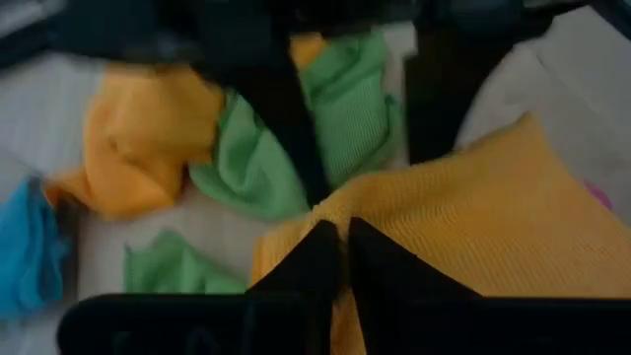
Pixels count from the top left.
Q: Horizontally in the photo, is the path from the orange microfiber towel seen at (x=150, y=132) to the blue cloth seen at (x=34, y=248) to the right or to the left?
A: Left.
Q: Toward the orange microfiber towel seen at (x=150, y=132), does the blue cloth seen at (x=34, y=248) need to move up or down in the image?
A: Up.
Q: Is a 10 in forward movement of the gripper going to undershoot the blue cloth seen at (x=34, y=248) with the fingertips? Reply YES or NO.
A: NO.
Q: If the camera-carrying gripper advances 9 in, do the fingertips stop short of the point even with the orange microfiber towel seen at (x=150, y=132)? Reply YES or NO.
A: NO.
